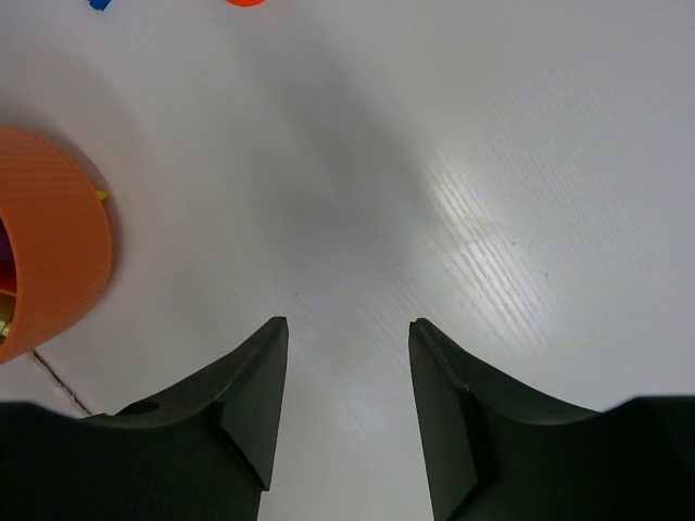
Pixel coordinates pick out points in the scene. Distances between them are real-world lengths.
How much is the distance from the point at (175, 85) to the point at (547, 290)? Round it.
approx. 28 centimeters

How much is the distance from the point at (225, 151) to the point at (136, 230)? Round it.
approx. 9 centimeters

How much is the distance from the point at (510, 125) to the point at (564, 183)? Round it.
approx. 5 centimeters

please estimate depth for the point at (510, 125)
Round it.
approx. 26 centimeters

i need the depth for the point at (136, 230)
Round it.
approx. 30 centimeters

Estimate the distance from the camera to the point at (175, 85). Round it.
approx. 27 centimeters

